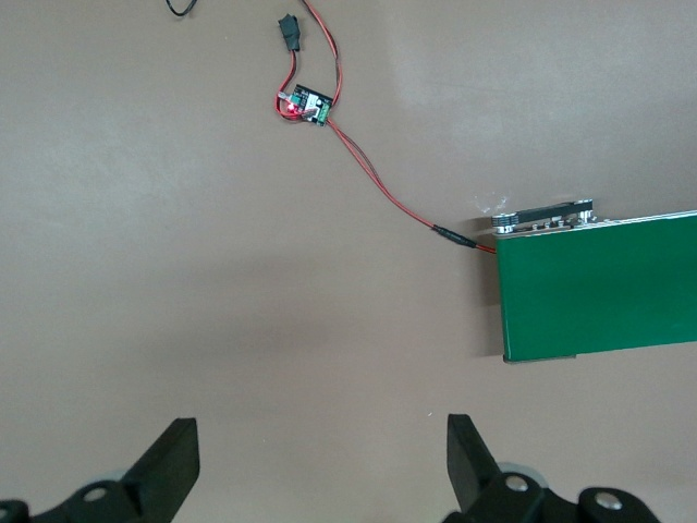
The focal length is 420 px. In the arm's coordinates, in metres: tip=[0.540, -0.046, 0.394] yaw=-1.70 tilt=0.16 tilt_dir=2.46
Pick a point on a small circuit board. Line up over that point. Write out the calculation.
Small circuit board: at (306, 98)
Going straight down, the gripper lands at: (369, 245)
Error right in the picture: about -0.075 m
Error up in the picture: about 0.184 m
Picture right, in the arm's axes = (cos(yaw), sin(yaw)) = (cos(-1.70), sin(-1.70)) = (-0.129, -0.992)
Picture up, in the arm's axes = (-sin(yaw), cos(yaw)) = (0.992, -0.129)
Move = error right * picture right + error up * picture up = -0.075 * (-0.129, -0.992) + 0.184 * (0.992, -0.129) = (0.192, 0.051) m
New position = tip + move = (0.540, -0.046) + (0.192, 0.051) = (0.732, 0.005) m
Length of the move = sqrt(0.192^2 + 0.051^2) = 0.199 m
Lined up before moving (within 0.02 m)? 0.199 >= 0.02, so no
